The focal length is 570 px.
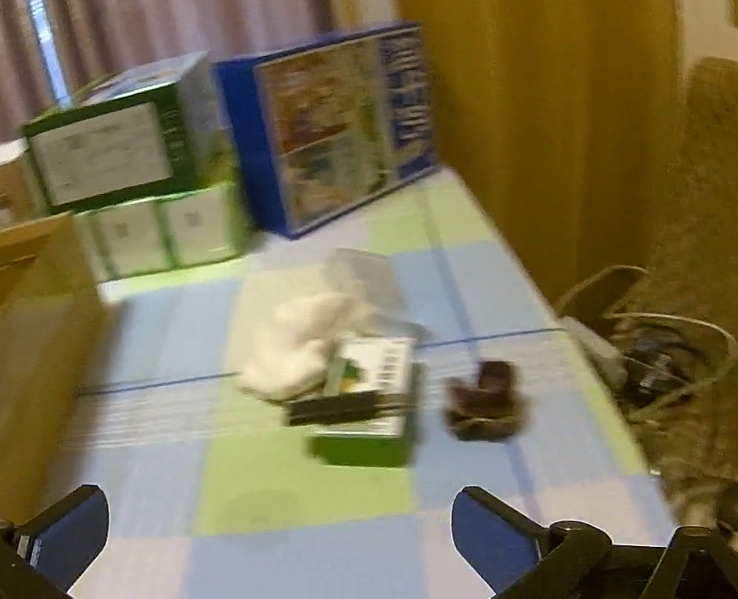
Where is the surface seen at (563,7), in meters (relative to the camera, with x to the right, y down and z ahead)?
(0.323, -0.466, 0.798)

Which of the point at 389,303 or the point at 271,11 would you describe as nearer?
the point at 389,303

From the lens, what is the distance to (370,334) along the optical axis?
0.489 metres

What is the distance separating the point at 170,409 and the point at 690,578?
45.4 cm

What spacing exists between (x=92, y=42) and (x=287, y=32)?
1.840ft

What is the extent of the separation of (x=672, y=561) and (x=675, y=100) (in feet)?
3.463

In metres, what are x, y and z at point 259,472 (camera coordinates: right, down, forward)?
(-0.077, 0.125, 0.399)

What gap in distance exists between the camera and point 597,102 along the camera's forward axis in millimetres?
890

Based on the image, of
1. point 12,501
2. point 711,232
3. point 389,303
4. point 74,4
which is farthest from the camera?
point 74,4

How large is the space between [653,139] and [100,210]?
0.918m

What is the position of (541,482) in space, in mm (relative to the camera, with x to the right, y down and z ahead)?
(120, 120, 367)

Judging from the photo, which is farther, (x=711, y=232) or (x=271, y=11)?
(x=271, y=11)

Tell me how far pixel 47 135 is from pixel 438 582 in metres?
0.610

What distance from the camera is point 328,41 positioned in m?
0.650

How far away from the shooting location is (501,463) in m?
0.386

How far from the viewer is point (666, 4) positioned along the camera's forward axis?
0.806 m

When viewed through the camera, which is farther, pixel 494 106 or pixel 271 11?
pixel 271 11

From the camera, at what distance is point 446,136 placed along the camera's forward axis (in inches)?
34.78

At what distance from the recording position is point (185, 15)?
1.408 m

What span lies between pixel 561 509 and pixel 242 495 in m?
0.220

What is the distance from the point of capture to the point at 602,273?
104.6cm

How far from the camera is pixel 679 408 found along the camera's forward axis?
33.07 inches

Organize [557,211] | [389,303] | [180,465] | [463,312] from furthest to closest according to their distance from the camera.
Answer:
[557,211]
[463,312]
[389,303]
[180,465]
